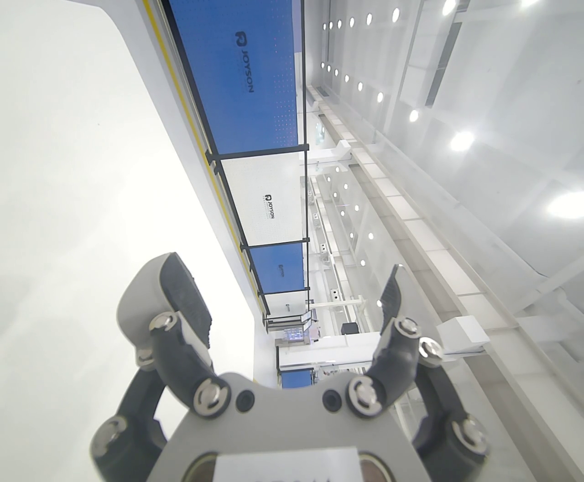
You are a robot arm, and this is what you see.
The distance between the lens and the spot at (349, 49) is 6.238 m.
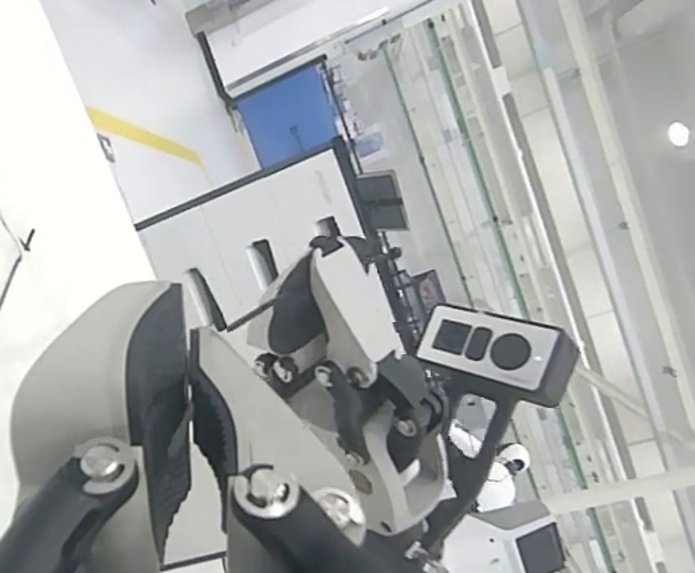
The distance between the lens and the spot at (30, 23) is 0.468 m.
